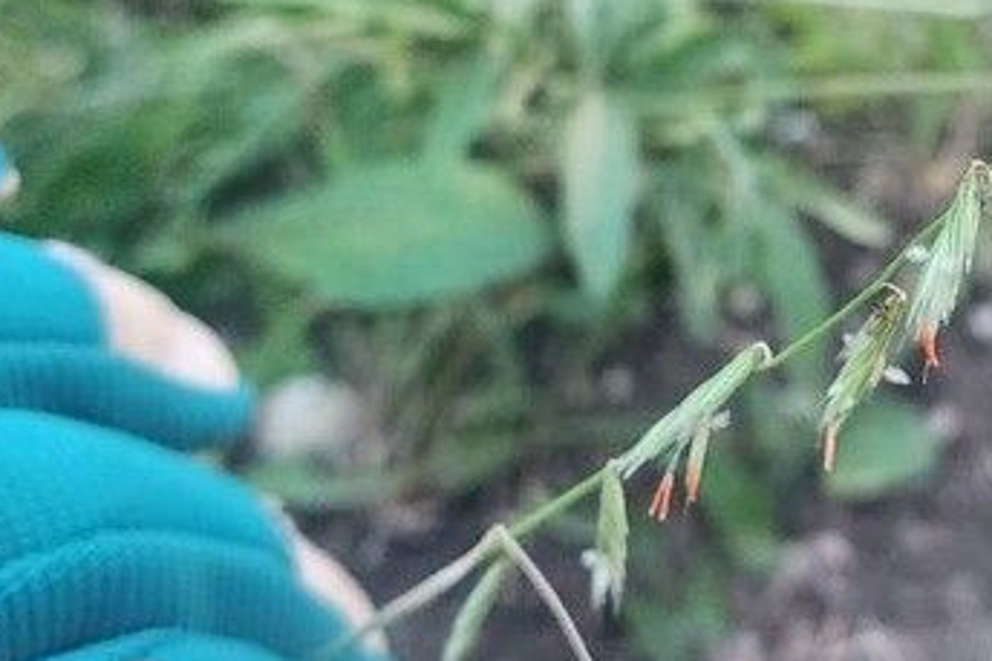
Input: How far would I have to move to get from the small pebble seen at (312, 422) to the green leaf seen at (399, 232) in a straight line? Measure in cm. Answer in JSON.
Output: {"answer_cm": 4.6}
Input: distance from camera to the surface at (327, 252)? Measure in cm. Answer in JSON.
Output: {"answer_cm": 64.0}
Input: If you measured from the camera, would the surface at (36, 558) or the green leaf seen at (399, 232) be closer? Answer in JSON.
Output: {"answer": "surface at (36, 558)"}
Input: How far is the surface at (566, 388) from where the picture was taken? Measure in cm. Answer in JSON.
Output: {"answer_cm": 67.0}
